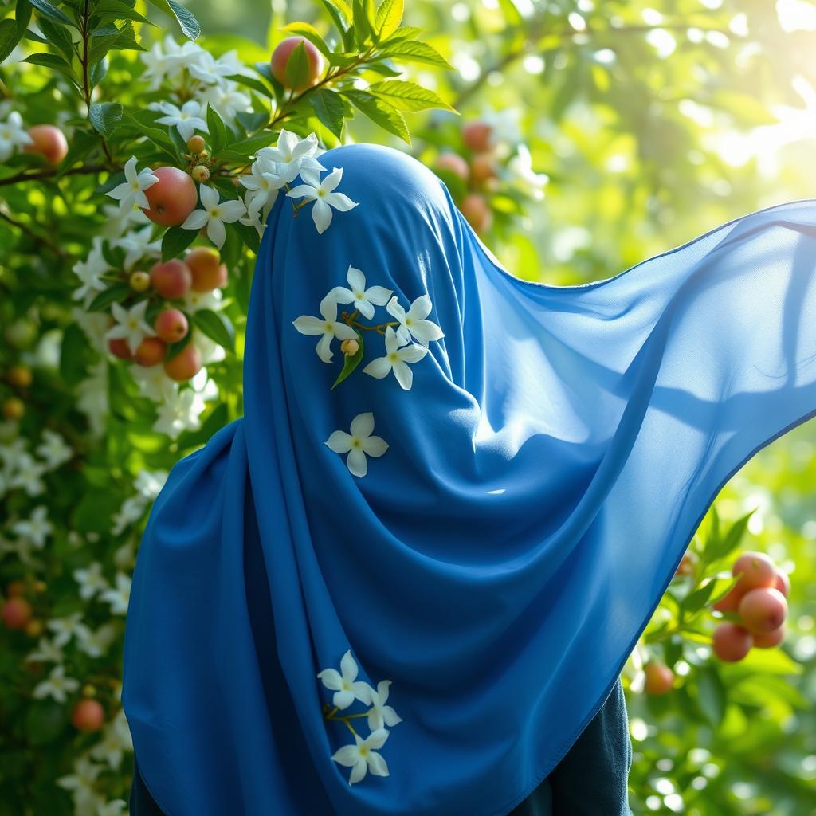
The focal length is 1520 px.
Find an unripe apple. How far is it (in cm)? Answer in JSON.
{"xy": [170, 197], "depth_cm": 145.7}
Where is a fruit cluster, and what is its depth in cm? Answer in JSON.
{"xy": [752, 608], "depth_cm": 166.2}
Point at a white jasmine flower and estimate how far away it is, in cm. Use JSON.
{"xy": [323, 198], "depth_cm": 139.1}
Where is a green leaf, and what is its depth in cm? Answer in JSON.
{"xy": [408, 96], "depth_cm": 155.5}
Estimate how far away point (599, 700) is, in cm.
134.4
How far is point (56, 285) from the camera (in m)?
1.833
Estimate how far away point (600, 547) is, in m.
1.397
